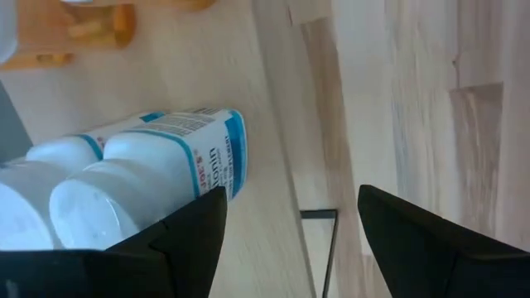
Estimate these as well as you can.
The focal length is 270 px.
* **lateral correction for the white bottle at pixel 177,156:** left
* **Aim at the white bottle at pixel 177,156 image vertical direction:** up
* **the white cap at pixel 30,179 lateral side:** left
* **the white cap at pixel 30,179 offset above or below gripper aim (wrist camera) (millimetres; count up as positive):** 15
